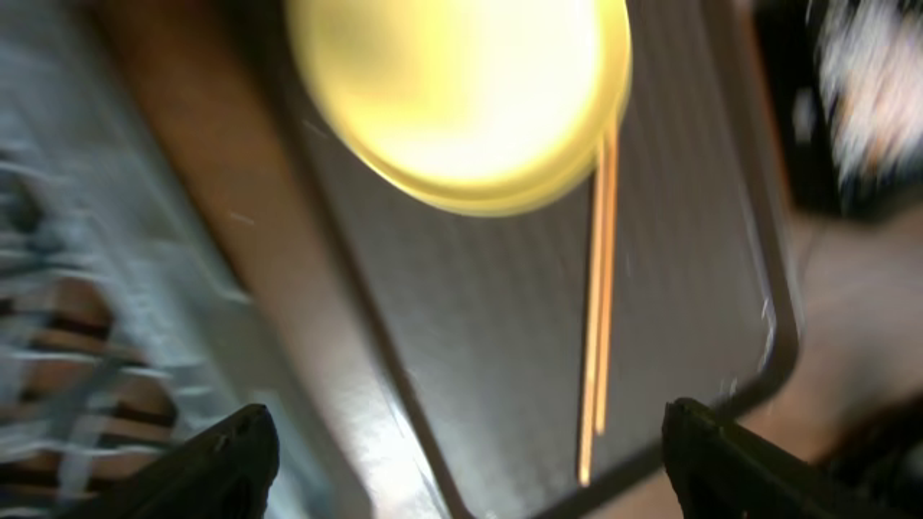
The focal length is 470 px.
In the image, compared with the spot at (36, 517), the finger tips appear higher.
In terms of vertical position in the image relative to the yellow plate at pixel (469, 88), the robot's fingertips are further down.
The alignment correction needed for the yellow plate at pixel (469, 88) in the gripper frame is 0.003 metres right and 0.043 metres up.
